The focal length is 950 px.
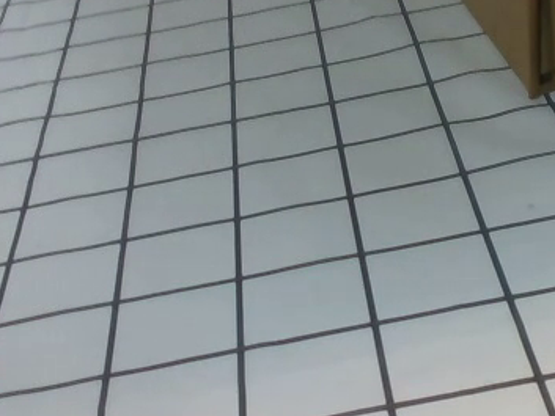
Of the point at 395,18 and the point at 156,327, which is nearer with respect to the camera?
the point at 156,327

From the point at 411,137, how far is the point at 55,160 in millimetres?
178

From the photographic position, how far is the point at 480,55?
1.553 ft

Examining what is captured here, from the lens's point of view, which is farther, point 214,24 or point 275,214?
point 214,24

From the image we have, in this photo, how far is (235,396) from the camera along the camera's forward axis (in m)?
0.324

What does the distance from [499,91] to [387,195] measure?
0.289 ft

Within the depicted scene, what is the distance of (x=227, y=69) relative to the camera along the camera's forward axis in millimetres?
524

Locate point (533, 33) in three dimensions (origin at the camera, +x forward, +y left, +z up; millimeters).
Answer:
(417, -112, 76)

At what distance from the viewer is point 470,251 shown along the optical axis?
13.98 inches

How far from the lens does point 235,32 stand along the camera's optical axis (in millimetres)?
560

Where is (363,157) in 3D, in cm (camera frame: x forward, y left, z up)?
(42.4, -3.8, 2.2)

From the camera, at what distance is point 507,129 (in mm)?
416

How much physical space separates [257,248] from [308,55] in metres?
0.162

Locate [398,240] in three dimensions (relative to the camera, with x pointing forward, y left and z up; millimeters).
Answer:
(371, -47, -13)

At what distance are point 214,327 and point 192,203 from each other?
8.5cm

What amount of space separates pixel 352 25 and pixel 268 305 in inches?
8.86

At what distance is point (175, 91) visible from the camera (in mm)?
515

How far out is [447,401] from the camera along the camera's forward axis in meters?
0.300

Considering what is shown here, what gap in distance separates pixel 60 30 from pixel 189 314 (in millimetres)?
310

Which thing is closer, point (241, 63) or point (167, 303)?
point (167, 303)

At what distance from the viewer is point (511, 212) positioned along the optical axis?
0.368 m
